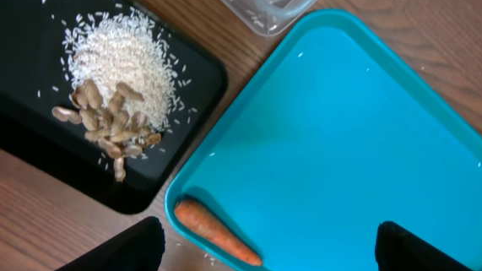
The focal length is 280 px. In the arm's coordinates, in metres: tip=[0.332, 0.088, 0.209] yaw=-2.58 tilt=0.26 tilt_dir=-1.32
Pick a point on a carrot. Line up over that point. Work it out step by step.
Carrot: pixel (194, 215)
Going straight down, the gripper lands at: (254, 125)
Error right in the picture ≈ -0.065 m
Error up in the picture ≈ -0.095 m
Picture right, in the arm's axes = (cos(yaw), sin(yaw)) = (cos(-2.58), sin(-2.58)) = (-0.846, -0.533)
Picture up, in the arm's axes = (-sin(yaw), cos(yaw)) = (0.533, -0.846)
Move = error right × picture right + error up × picture up = -0.065 × (-0.846, -0.533) + (-0.095) × (0.533, -0.846) = (0.004, 0.115) m
New position = tip + move = (0.332, 0.088) + (0.004, 0.115) = (0.336, 0.203) m
Length of the move = √(0.004² + 0.115²) = 0.115 m
Lined up already (within 0.02 m)? 0.115 ≥ 0.02, so no
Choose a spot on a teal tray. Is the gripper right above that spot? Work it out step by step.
Teal tray: pixel (338, 151)
Going straight down, the gripper lands at: (254, 125)
Error right in the picture ≈ 0.097 m
Error up in the picture ≈ -0.032 m
Picture right, in the arm's axes = (cos(yaw), sin(yaw)) = (cos(-2.58), sin(-2.58)) = (-0.846, -0.533)
Picture up, in the arm's axes = (-sin(yaw), cos(yaw)) = (0.533, -0.846)
Move = error right × picture right + error up × picture up = 0.097 × (-0.846, -0.533) + (-0.032) × (0.533, -0.846) = (-0.099, -0.025) m
New position = tip + move = (0.332, 0.088) + (-0.099, -0.025) = (0.233, 0.063) m
Length of the move = √((-0.099)² + (-0.025)²) = 0.102 m
Lined up (within 0.02 m)? 0.102 ≥ 0.02, so no
